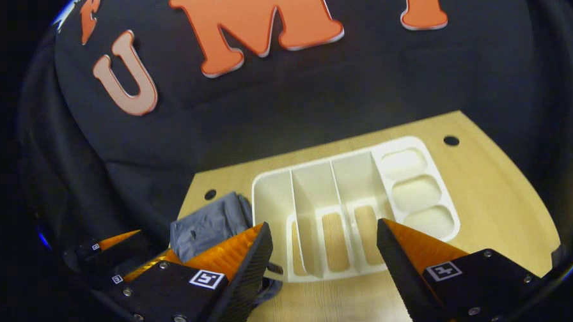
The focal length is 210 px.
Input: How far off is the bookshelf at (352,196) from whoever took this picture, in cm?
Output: About 48.5 cm.
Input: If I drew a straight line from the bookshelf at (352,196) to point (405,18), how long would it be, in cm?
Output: About 52.9 cm.
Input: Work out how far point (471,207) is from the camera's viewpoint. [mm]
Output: About 330 mm.
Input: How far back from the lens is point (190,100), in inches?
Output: About 20.6 in.
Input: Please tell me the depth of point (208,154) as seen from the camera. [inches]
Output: About 28.5 in.
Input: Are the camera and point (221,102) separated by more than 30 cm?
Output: Yes.
